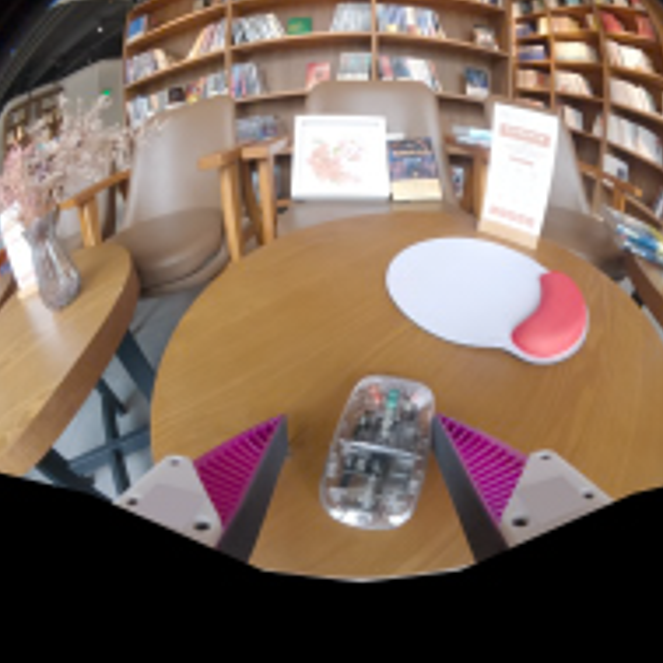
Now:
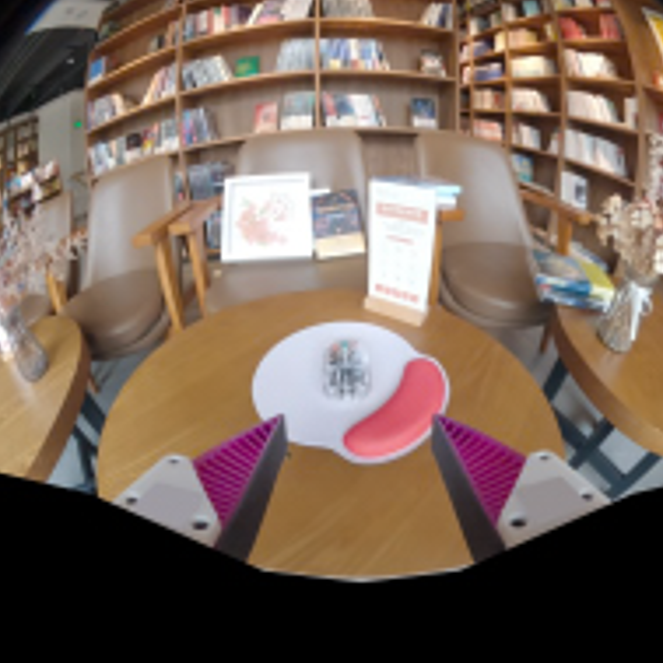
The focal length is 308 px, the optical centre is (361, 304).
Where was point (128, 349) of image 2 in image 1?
[178, 283]
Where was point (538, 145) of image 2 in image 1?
[581, 127]
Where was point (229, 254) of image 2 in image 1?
[300, 189]
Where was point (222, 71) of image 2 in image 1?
[275, 29]
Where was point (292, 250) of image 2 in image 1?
[367, 190]
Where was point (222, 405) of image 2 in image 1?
[353, 306]
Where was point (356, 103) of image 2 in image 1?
[412, 67]
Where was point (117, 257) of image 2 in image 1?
[164, 197]
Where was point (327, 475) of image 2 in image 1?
[506, 375]
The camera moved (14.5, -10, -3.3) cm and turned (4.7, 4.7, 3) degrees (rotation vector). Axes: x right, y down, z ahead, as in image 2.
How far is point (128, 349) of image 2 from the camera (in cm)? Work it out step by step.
Match in image 1: (178, 283)
Lens distortion: too large to triangulate
Depth ≈ 67.1 cm
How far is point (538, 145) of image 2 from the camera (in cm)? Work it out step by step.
Match in image 1: (581, 127)
Lens distortion: too large to triangulate
Depth ≈ 227.2 cm
